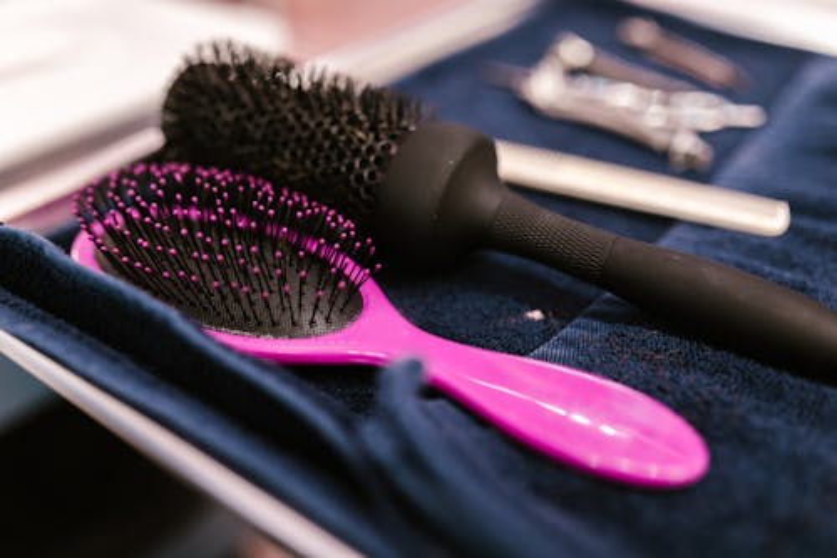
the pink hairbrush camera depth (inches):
14.1
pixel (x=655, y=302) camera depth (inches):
14.0
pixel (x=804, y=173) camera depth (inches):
17.5
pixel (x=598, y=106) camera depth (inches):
19.9
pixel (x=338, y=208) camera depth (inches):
15.1
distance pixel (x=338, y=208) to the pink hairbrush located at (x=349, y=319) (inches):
1.7
